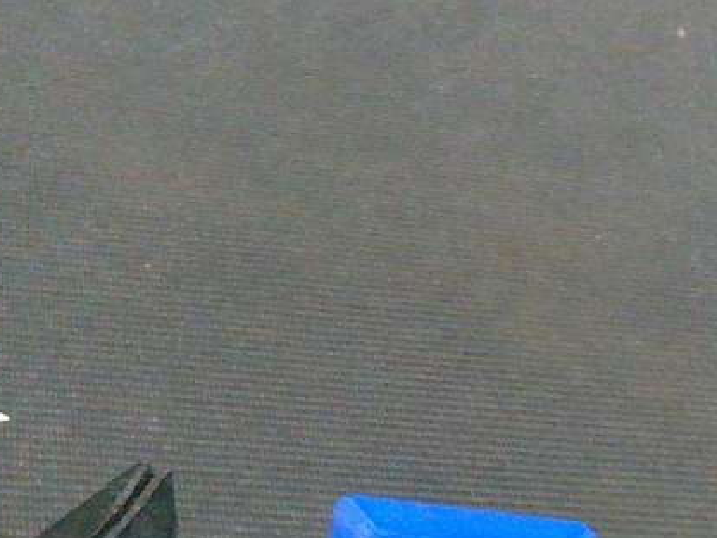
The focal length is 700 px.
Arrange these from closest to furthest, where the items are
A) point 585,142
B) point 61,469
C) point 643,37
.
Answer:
point 61,469 → point 585,142 → point 643,37

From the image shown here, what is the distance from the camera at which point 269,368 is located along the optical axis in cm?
19.5

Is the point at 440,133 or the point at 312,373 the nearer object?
the point at 312,373

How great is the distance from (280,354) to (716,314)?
0.14m

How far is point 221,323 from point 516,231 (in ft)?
0.33

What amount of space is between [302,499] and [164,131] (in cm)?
13.4

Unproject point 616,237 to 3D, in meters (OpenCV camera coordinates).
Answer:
(0.087, -0.011, 0.230)

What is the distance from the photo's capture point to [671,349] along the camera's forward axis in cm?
20.7

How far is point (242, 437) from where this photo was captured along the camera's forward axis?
183mm

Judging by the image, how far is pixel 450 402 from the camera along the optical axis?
7.56 inches

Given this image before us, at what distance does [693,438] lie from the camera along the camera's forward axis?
7.49 inches

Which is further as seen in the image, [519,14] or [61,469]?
[519,14]

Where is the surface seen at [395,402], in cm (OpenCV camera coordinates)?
(1.0, 3.7, 19.1)

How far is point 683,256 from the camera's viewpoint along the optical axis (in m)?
0.23

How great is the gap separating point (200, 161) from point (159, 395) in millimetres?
84

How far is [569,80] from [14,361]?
218mm

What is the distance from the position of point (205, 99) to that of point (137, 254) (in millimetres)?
68

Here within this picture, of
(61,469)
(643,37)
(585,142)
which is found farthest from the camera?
(643,37)

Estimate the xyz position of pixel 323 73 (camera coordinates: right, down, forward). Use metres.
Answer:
(-0.013, -0.072, 0.264)

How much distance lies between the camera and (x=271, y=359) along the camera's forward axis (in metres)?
0.20

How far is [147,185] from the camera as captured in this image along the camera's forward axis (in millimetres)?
229

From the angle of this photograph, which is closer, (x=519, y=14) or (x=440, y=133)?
(x=440, y=133)

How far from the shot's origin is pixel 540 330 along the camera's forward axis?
0.680 feet
